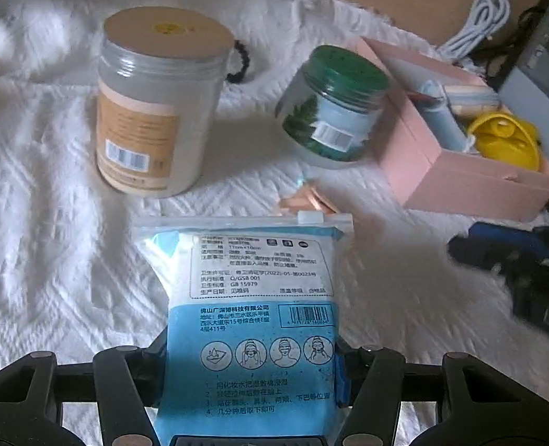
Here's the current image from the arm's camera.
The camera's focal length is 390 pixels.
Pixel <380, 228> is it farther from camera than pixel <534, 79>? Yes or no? no
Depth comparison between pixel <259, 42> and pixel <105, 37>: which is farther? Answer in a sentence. Between pixel <259, 42> and pixel <105, 37>, the object deeper in the scene is pixel <259, 42>.
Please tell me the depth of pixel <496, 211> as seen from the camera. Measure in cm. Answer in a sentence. From the lens, pixel <496, 211> is about 36.0 cm away.
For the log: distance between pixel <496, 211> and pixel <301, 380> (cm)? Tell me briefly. Straight-line distance, pixel <496, 211> to pixel <301, 380>: 34.6 cm.
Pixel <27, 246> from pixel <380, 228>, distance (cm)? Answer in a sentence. A straight line from pixel <27, 246> to pixel <380, 228> would be 25.2 cm long.
